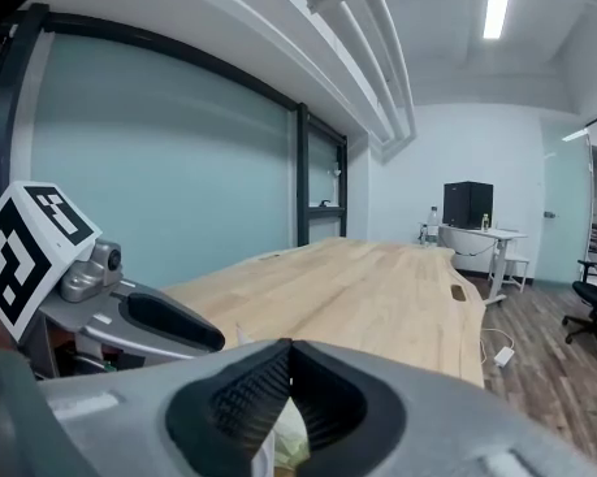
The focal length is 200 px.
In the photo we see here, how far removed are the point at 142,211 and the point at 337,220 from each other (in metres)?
2.047

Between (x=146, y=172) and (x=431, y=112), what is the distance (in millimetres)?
3619

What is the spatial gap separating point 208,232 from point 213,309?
71.4 centimetres

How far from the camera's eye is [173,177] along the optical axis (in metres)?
0.812

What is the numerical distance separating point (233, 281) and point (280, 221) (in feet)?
3.227

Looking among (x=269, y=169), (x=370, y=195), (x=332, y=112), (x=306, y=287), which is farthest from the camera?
(x=370, y=195)

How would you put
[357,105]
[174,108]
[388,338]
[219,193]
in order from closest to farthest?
1. [388,338]
2. [174,108]
3. [219,193]
4. [357,105]

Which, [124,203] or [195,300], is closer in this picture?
[195,300]

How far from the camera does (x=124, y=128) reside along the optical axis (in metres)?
0.589

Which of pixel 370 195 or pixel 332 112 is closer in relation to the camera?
pixel 332 112

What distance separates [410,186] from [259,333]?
3220mm

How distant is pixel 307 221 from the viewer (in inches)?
63.75

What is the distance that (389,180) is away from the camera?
2.963 m

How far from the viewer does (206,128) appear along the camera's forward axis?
0.913 m

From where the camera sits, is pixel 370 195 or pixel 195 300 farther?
pixel 370 195

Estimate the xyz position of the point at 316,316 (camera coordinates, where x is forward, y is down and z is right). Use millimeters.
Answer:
(372, 154, 37)

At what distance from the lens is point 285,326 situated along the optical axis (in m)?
0.335

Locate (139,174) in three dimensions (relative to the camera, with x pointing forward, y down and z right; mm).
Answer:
(682, -279, -677)

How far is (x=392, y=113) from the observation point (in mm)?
1960

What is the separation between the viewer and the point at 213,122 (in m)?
0.946

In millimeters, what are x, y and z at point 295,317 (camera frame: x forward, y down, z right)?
(365, 154, -4)

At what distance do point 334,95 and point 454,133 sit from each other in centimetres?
229.9

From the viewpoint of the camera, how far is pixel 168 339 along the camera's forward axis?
11.3cm
